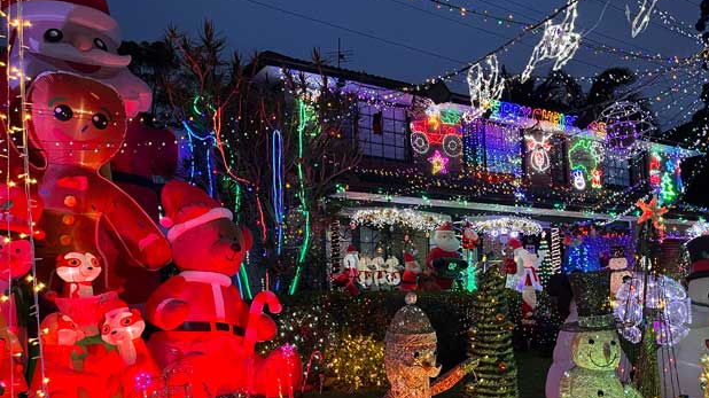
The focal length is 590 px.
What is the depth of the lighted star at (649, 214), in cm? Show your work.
Edge pixels: (639, 210), (668, 210)
Real size ≈ 22.2 cm
Size in pixels = 668 - 639 = 29 px
Depth = focal length · real size / size in pixels = 590 · 22.2 / 29 = 451.7 cm
